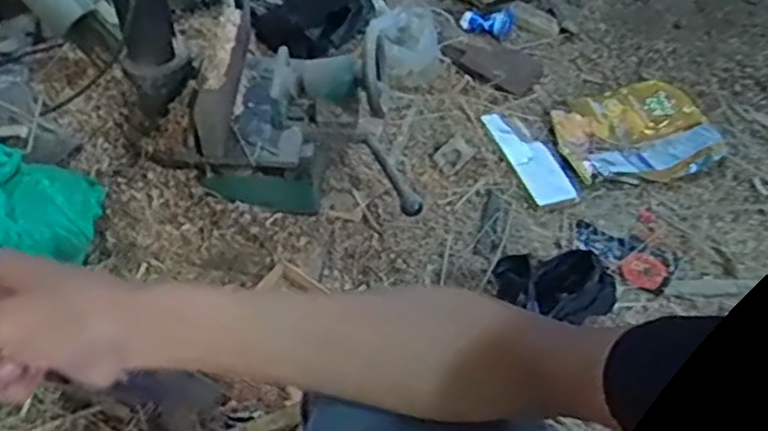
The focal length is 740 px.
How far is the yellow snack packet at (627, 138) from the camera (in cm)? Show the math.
Edge pixels: (561, 154), (706, 117)
Actual span: about 26.3 cm
Span in the image = sqrt((706 - 561)^2 + (154 - 117)^2) = 150 px
Depth = focal length * actual span / span in the image = 740 * 26.3 / 150 = 129.7 cm
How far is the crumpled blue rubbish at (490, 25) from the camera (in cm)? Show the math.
Edge pixels: (459, 24), (515, 21)
Actual span: about 11.2 cm
Span in the image = sqrt((515 - 459)^2 + (24 - 21)^2) = 56 px
Depth = focal length * actual span / span in the image = 740 * 11.2 / 56 = 148.0 cm
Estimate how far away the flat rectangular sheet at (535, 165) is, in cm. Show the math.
Edge pixels: (498, 113), (558, 204)
Actual span: about 18.3 cm
Span in the image = sqrt((558 - 498)^2 + (204 - 113)^2) = 109 px
Depth = focal length * actual span / span in the image = 740 * 18.3 / 109 = 124.2 cm
